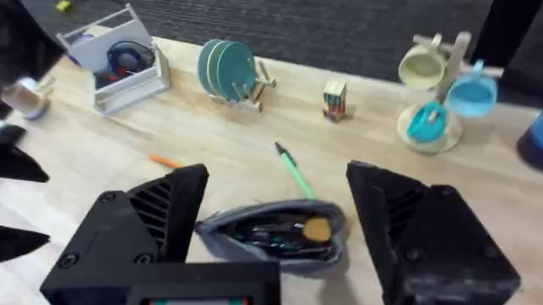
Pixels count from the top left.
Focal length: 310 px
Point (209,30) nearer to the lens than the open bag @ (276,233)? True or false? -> False.
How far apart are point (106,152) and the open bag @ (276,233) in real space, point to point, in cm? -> Approximately 45.8 cm.
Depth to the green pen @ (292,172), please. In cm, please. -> Approximately 55.6 cm.
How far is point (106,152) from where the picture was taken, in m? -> Approximately 0.703 m.
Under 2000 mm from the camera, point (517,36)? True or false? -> True.
